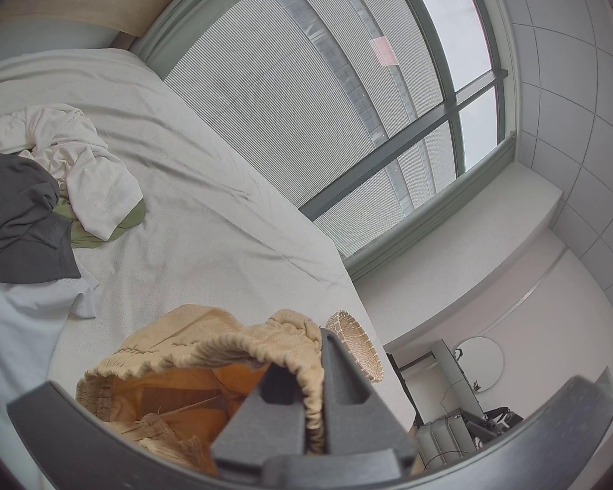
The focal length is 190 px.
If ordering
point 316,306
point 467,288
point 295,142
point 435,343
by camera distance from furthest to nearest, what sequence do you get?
1. point 435,343
2. point 467,288
3. point 295,142
4. point 316,306

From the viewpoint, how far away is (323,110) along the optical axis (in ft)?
3.446

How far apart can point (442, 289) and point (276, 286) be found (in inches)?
69.01

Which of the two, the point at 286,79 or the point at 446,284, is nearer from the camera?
the point at 286,79

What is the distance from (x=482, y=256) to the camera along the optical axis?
1.440 meters

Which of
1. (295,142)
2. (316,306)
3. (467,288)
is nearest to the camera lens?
(316,306)

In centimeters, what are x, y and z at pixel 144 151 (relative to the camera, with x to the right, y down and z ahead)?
(-40.4, -22.4, 34.9)

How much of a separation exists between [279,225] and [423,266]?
162.8 centimetres

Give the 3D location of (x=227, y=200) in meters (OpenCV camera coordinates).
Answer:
(-0.262, -0.146, 0.591)

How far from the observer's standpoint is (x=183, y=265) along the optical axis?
32.3 centimetres

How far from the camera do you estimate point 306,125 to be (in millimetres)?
1097

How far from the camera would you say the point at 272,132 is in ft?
3.515

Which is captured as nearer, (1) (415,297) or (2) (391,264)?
(1) (415,297)

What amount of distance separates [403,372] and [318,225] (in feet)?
6.507

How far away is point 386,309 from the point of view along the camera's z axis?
180.5 cm

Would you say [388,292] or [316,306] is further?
[388,292]

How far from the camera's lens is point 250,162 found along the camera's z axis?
116.0cm

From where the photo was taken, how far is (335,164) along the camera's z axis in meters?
1.354

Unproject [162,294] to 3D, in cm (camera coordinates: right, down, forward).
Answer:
(-22.9, 8.2, 25.7)

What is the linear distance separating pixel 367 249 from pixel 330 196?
698 millimetres

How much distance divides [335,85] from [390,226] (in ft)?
4.431

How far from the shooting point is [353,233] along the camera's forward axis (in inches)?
68.22

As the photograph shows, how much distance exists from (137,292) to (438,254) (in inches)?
85.95
